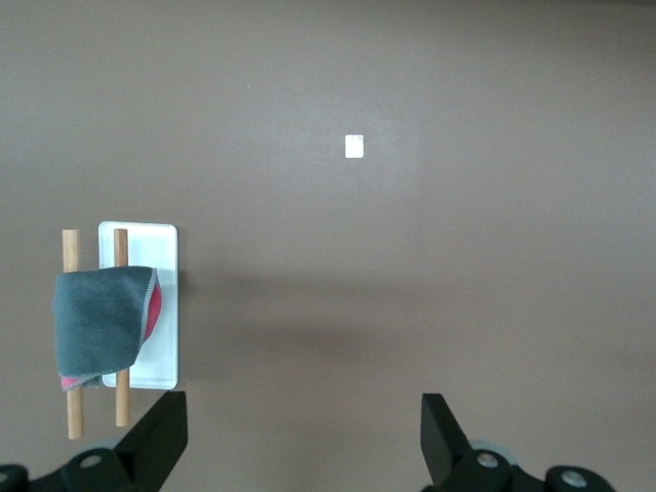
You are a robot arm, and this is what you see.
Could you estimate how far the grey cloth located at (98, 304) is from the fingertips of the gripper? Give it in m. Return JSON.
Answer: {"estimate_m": 0.36}
